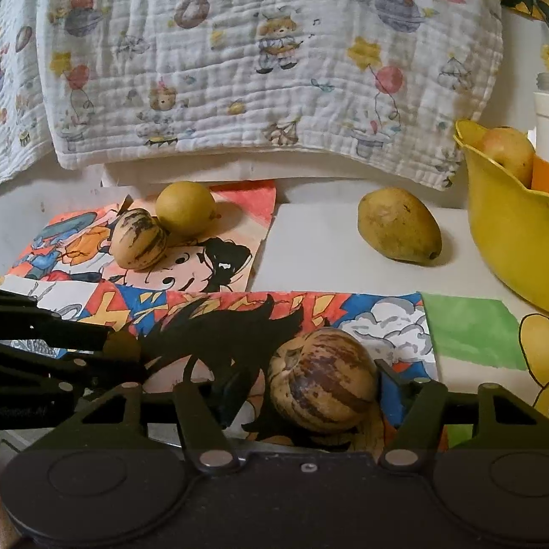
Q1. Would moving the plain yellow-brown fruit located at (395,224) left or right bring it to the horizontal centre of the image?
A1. left

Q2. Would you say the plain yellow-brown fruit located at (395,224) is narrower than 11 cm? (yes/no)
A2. yes

